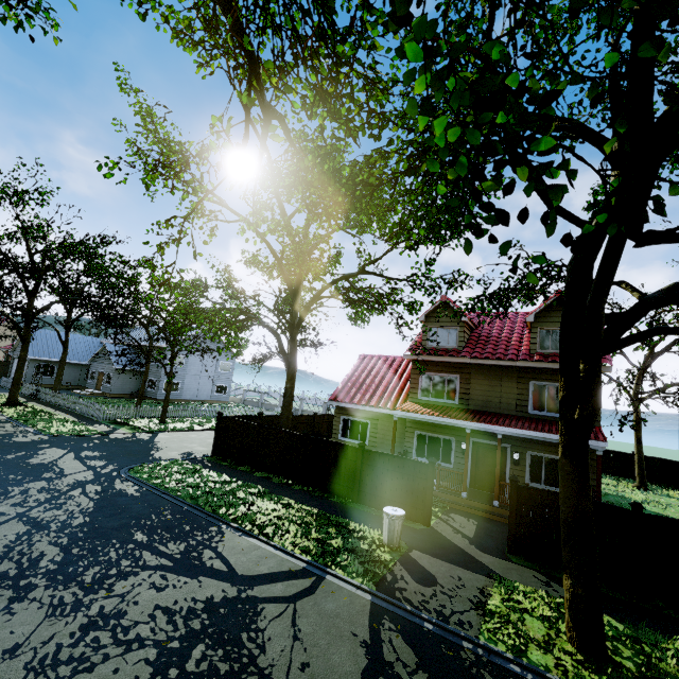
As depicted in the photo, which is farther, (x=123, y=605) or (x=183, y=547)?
(x=183, y=547)

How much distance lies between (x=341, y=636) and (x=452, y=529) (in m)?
6.55

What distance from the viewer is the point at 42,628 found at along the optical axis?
219 inches

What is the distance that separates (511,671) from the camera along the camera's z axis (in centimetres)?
592

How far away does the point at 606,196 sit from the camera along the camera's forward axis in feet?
13.3

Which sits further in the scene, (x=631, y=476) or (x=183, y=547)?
(x=631, y=476)

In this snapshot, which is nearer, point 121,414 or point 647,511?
point 647,511

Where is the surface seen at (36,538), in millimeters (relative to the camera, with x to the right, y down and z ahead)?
(-7298, 4793, 8180)

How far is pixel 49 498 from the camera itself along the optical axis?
10.5 m

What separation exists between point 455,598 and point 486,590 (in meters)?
0.99

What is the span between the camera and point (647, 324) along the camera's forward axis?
37.5 feet

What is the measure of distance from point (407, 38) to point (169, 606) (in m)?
9.04

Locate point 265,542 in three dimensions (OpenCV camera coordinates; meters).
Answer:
(-2.04, 5.62, 9.38)

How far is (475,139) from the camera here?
251 centimetres

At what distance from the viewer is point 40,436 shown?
17.8 m

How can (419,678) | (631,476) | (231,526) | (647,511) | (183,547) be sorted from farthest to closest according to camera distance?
(631,476) → (647,511) → (231,526) → (183,547) → (419,678)

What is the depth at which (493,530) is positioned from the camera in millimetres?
11680

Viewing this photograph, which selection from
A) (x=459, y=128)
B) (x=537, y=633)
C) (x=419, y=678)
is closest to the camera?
(x=459, y=128)

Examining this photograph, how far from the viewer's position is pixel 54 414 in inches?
935

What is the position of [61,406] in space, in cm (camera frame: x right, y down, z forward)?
(-2232, 540, 2720)

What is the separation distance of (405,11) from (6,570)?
10955mm

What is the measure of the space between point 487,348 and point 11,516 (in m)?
18.0

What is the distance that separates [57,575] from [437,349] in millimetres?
15635
